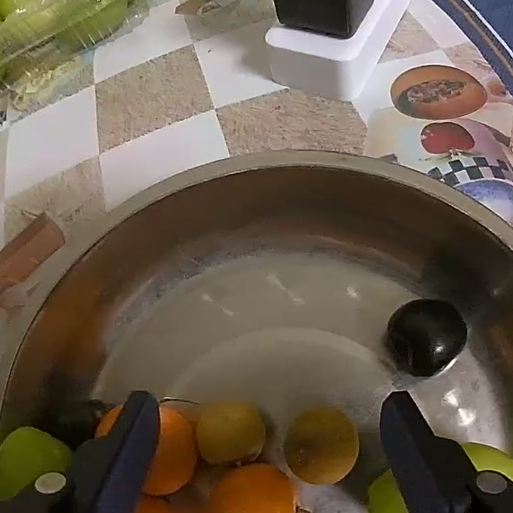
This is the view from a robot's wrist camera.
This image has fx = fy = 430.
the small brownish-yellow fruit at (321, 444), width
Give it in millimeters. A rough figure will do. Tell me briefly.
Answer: Probably around 24 mm.
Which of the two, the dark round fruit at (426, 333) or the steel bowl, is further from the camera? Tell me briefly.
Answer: The steel bowl is the more distant one.
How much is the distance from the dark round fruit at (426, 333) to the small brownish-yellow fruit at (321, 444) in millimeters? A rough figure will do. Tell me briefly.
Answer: Looks like 49 mm.
